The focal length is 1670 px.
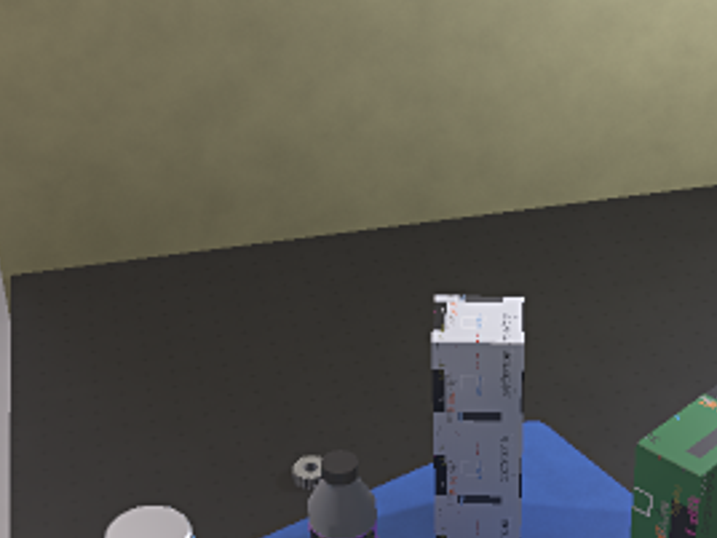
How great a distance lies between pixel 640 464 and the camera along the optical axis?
123.9 centimetres

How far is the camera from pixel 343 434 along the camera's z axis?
5.265ft

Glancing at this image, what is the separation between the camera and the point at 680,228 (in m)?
1.897

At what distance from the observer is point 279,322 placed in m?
1.773

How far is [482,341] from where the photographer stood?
133.8cm

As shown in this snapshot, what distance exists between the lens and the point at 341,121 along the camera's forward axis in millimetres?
1847

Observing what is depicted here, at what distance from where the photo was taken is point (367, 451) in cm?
158.3

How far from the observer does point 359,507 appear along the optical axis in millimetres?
1346

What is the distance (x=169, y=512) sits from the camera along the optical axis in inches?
50.71
